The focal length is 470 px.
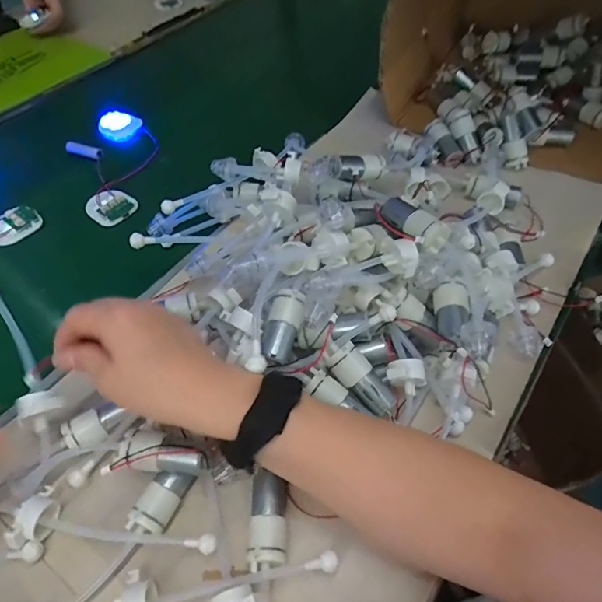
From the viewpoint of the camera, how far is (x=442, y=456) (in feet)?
0.997

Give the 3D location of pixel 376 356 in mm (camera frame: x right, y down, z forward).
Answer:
(61, 45, 379)

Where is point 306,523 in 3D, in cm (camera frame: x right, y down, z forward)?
(0.4, 16.0, 33.7)

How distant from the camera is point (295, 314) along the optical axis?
365mm

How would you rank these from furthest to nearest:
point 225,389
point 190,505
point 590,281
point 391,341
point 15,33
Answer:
point 590,281
point 15,33
point 391,341
point 190,505
point 225,389

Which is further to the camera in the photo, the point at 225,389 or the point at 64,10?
the point at 64,10

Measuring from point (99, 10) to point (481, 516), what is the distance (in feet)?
3.318

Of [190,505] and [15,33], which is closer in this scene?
[190,505]

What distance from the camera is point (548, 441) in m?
1.072

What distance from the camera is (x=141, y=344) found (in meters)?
0.278

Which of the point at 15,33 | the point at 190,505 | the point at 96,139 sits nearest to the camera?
the point at 190,505

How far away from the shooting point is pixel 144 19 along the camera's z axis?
2.773 feet

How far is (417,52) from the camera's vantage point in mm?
618

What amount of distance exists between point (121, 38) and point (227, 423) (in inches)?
30.50

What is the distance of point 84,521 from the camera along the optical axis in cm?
33.7

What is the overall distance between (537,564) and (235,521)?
194 mm

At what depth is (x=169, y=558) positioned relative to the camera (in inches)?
12.88

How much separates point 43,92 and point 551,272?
72.3cm

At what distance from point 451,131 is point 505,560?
0.472 metres

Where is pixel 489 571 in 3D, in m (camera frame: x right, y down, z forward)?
(0.110, 0.158, 0.274)

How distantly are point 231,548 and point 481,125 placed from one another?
1.702 feet

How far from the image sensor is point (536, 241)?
0.469m

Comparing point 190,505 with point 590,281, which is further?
point 590,281
